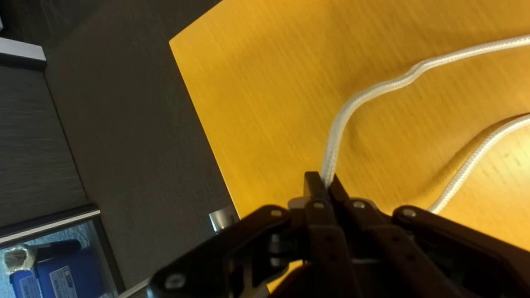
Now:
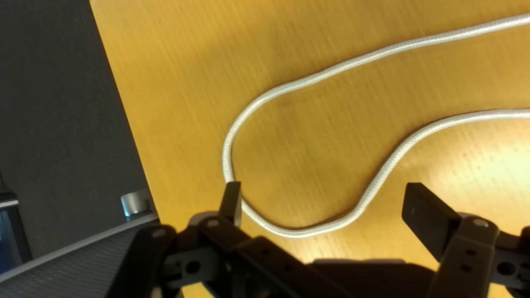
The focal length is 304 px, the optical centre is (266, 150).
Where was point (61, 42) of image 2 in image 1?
[123, 66]
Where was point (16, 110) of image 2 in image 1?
[92, 131]
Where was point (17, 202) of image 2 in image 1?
[99, 211]
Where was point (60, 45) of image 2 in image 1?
[123, 69]
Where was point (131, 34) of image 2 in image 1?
[206, 69]
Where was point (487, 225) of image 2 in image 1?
on the gripper
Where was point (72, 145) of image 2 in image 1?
[140, 158]
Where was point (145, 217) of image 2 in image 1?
hidden
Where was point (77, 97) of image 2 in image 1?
[140, 114]
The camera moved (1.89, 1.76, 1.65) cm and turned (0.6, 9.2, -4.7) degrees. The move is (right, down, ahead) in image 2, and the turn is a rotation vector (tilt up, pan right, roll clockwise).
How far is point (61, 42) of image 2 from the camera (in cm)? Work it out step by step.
In image 1: (123, 66)
Lens distortion: small
Without the rotation = (123, 66) rotated by (-0.6, -9.2, 4.7) degrees = (67, 47)
Disparity in x = 67 - 61 = 6 px, too small to triangulate
Depth ≈ 143.9 cm
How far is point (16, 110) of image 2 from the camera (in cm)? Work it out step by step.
In image 1: (92, 131)
Lens distortion: small
Without the rotation = (92, 131) rotated by (-0.6, -9.2, 4.7) degrees = (23, 114)
Disparity in x = 23 - 16 = 7 px, too small to triangulate
Depth ≈ 154.3 cm
